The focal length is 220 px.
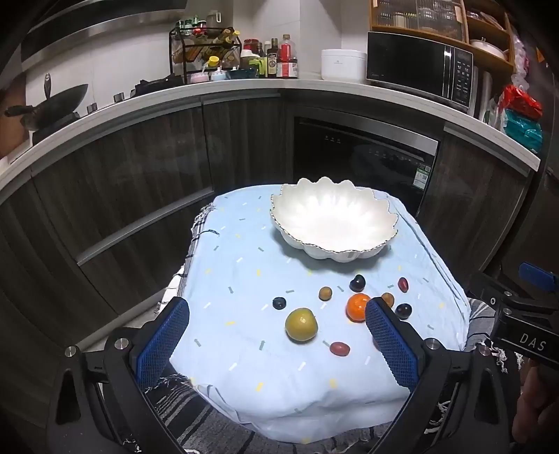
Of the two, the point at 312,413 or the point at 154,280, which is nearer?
the point at 312,413

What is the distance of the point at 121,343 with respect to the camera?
0.06 meters

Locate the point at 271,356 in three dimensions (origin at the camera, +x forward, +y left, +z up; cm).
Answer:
(26.8, 0.8, -16.6)

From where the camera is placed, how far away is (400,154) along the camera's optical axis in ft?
1.88

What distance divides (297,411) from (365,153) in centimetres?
75.2

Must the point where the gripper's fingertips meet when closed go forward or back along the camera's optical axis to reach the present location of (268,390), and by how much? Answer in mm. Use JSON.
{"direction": "forward", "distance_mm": 97}

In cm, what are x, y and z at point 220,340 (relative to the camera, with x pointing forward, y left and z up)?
(28.4, 8.3, -15.2)

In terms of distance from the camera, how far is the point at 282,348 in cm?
27.8

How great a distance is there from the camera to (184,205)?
71.4 cm

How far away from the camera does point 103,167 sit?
1.429 ft

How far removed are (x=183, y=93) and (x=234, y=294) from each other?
0.58 m

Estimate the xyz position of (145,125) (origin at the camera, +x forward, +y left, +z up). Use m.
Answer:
(0.473, 0.381, 0.327)

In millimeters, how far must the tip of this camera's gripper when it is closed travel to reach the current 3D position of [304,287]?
245

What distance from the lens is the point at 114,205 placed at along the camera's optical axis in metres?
0.52

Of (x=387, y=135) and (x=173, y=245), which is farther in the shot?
(x=173, y=245)

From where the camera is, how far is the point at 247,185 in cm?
89.0

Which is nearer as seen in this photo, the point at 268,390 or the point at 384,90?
the point at 268,390

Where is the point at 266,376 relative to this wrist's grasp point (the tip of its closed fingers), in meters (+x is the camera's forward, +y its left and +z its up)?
(0.113, 0.013, -0.151)

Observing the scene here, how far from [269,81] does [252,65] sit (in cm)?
28.2

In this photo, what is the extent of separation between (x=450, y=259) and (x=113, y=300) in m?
1.26

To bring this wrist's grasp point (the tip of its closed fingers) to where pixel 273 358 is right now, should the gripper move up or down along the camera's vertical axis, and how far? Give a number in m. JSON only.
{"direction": "down", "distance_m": 0.133}

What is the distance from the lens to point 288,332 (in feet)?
0.91

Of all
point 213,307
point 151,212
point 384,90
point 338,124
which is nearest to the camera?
point 213,307

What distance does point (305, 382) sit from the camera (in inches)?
9.27

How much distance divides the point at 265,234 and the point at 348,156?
489 mm

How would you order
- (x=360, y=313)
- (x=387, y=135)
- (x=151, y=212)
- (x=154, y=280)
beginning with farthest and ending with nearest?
(x=154, y=280), (x=151, y=212), (x=387, y=135), (x=360, y=313)

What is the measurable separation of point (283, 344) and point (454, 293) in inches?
13.98
